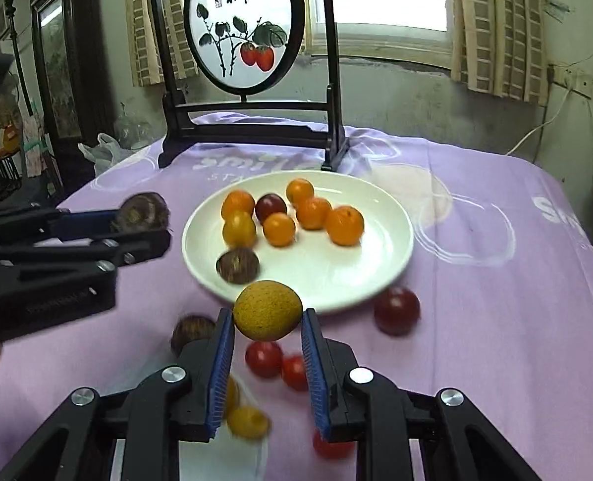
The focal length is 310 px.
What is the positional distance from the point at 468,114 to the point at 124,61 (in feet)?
5.254

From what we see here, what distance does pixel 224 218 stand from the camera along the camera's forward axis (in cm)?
36.3

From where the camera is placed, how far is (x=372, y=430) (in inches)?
2.24

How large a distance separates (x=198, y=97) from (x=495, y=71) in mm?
1189

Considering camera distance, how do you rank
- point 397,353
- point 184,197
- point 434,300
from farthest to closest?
point 184,197 → point 434,300 → point 397,353

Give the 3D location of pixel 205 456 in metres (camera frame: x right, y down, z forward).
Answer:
(-0.062, 0.158, 0.174)

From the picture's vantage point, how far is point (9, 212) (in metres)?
0.124

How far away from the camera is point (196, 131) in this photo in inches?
23.33

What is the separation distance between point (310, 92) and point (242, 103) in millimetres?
656

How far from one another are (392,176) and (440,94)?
0.703m

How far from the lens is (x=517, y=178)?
0.435 meters

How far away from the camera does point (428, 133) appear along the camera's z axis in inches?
39.72

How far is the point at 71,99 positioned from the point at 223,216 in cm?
155.8

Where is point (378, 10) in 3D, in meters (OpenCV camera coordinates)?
(0.319, -0.823, 0.842)

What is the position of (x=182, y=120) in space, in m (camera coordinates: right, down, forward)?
(-0.244, -0.263, 0.596)

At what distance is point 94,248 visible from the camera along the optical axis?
0.371 ft

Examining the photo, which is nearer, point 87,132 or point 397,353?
point 397,353

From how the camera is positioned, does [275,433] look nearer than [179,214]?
Yes

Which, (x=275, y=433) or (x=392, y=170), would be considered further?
(x=392, y=170)

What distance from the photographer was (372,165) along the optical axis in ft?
1.606

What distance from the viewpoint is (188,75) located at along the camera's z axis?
1.078 m

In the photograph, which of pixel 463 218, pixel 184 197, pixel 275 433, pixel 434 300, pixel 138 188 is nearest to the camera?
pixel 275 433

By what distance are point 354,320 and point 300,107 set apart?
0.371 m
